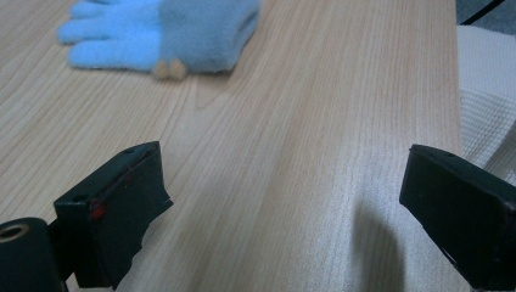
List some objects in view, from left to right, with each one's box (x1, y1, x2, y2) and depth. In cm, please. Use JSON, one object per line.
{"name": "blue knit glove", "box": [58, 0, 260, 79], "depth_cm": 15.2}
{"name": "white textured cloth", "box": [458, 27, 516, 185], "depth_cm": 17.1}

